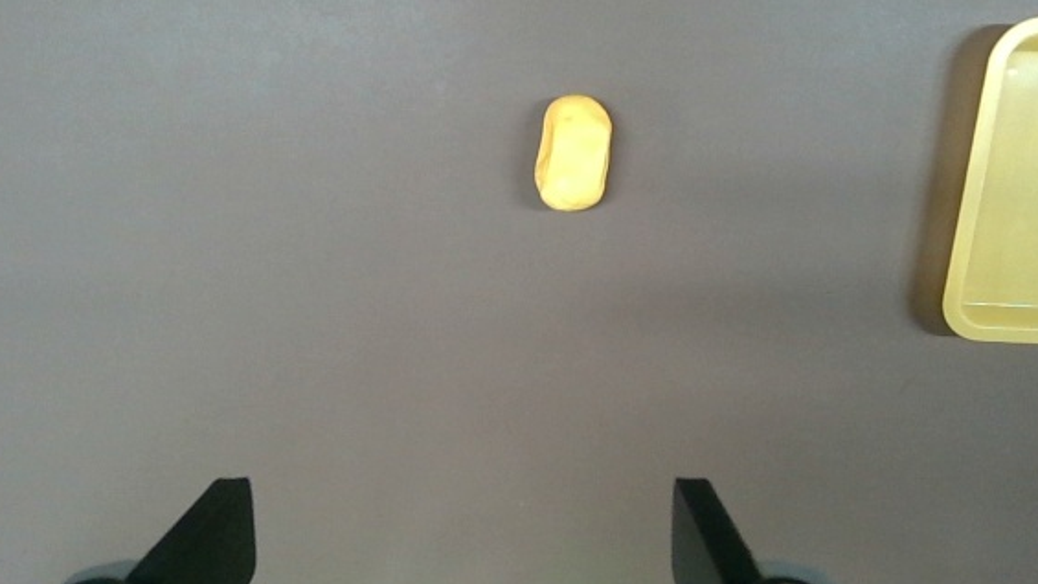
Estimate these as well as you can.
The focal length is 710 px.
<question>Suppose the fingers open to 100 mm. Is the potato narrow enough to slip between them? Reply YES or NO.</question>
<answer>YES</answer>
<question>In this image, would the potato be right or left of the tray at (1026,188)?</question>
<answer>Left</answer>
